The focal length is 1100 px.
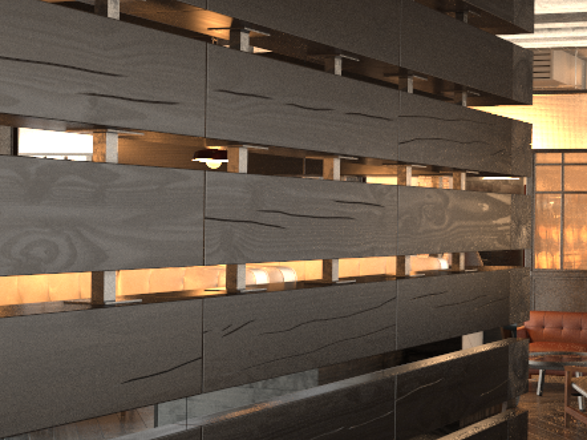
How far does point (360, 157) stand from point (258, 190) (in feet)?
2.35

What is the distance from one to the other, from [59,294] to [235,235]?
130 cm

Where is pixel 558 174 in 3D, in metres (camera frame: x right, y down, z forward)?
(2.75, -0.49, 11.58)

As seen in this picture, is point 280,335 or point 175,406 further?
point 280,335

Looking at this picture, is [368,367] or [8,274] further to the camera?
[368,367]

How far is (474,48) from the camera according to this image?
205 inches

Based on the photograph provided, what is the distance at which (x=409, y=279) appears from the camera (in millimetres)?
4684

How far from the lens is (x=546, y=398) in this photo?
8.86 metres

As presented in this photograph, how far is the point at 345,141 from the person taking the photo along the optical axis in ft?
13.9

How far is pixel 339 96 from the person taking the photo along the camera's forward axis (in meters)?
4.20

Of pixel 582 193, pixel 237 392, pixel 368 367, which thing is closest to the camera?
pixel 237 392

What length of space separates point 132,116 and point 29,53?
37cm

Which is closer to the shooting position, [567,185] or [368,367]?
[368,367]

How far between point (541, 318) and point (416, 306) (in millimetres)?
5395

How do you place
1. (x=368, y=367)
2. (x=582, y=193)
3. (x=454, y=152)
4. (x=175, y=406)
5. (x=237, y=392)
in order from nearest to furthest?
(x=175, y=406)
(x=237, y=392)
(x=368, y=367)
(x=454, y=152)
(x=582, y=193)

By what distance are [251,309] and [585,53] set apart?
24.9 ft

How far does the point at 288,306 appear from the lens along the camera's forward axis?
3.95m

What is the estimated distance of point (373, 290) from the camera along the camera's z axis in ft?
14.5

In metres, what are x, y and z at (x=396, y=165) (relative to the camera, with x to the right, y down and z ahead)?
(0.44, -0.24, 4.88)

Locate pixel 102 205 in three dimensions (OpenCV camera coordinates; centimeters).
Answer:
(-47, -4, 322)

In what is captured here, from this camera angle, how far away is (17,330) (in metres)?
2.99

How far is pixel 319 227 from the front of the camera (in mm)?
4101

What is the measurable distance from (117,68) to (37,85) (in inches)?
11.0
